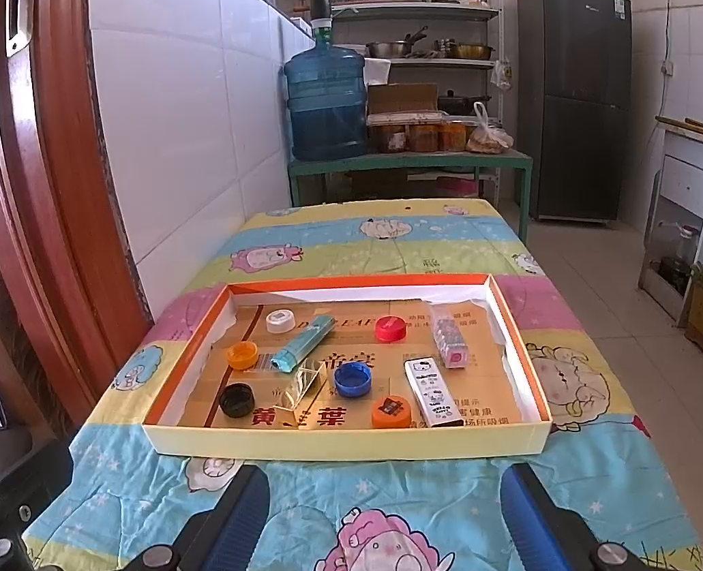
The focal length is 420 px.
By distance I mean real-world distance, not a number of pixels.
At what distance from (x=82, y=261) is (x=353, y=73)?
1150 mm

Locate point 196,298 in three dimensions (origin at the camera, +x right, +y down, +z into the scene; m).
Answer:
(-0.204, 0.012, 0.528)

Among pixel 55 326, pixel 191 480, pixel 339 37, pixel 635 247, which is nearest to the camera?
pixel 191 480

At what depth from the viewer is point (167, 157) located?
0.551m

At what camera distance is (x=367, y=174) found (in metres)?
2.134

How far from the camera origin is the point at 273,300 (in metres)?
0.480

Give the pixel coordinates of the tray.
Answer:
(348, 440)

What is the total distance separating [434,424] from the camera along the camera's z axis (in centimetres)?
28.1

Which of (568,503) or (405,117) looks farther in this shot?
(405,117)

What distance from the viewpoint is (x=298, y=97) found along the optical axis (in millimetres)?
1296

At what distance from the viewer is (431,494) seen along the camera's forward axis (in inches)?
9.49

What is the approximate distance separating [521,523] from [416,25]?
275.5 cm

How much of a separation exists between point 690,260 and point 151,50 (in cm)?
177.3

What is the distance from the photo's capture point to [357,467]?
266 mm

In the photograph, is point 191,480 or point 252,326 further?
point 252,326

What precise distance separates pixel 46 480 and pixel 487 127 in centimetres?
147.7

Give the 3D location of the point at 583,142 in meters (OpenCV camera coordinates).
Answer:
(1.286, -0.881, 2.049)

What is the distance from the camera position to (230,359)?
373mm
